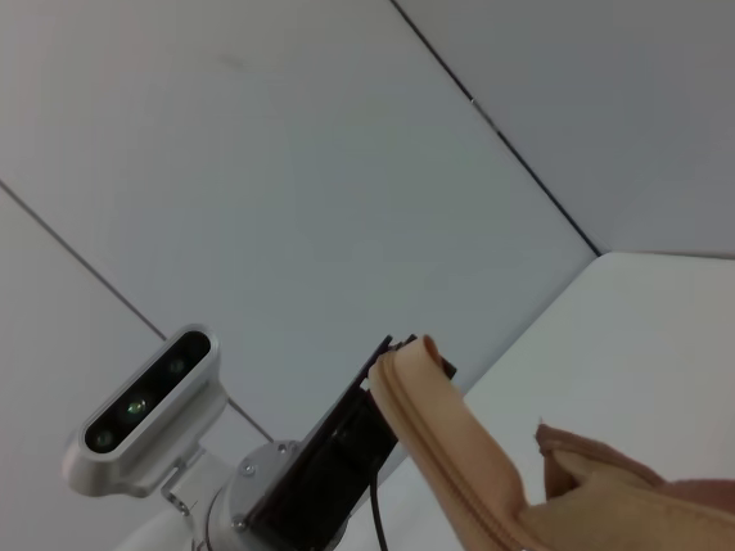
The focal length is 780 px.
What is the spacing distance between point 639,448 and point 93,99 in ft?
1.83

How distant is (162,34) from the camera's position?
2.406ft

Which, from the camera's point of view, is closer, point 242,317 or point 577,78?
point 577,78

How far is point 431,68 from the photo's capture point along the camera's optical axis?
0.81 m

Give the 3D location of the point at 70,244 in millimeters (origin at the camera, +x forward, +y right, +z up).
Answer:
(729, -276, 29)

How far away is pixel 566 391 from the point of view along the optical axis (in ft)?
2.34

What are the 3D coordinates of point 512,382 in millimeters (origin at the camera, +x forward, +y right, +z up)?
(797, 148, -109)

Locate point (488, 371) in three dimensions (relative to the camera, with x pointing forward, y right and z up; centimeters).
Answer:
(85.0, 13.3, -10.6)

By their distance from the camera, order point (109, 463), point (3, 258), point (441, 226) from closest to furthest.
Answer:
1. point (109, 463)
2. point (3, 258)
3. point (441, 226)

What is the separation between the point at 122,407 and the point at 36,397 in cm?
41.9

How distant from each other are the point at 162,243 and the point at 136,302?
6.2 cm

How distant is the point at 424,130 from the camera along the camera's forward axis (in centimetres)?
81.3

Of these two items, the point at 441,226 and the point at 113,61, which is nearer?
the point at 113,61

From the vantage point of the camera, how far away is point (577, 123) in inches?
27.92

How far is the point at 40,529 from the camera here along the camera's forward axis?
0.75 m

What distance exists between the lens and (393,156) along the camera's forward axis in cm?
80.7

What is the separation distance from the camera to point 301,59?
2.528 feet

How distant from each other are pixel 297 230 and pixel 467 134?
0.21 m

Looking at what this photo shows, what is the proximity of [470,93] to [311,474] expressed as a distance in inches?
23.32

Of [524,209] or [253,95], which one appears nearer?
[253,95]

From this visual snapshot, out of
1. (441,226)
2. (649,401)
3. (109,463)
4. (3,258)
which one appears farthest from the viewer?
(441,226)

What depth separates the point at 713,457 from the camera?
1.723ft

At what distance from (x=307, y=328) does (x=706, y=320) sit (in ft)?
1.23
